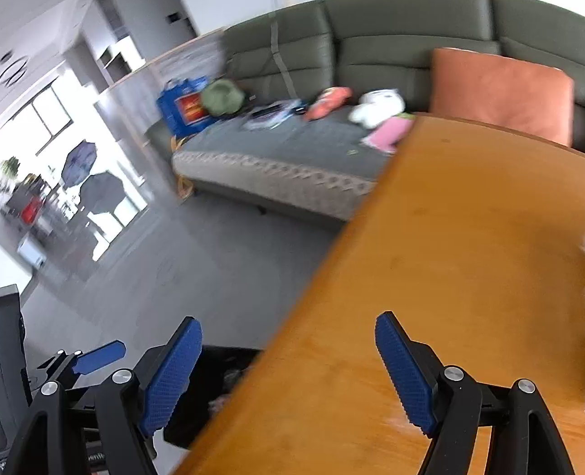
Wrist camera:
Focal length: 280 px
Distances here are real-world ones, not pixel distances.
Operator: So how far is point (273, 65) from point (216, 304)? Round it.
Robot: 1.3 m
Operator: Need the closer of point (273, 65) and point (403, 348) to the camera.
Robot: point (403, 348)
Operator: Let me check the distance from point (403, 348) to point (101, 251). Round it.
Robot: 2.4 m
Operator: Which one is deeper in the image, point (216, 304) or point (103, 58)?
Robot: point (103, 58)
Operator: Depth of point (129, 274) from the viewer? Round it.
Robot: 1.5 m
Operator: depth of point (320, 213)
Round it.
Robot: 1.0 m
Operator: What depth does the camera see point (101, 251) at? Round it.
Robot: 1.9 m
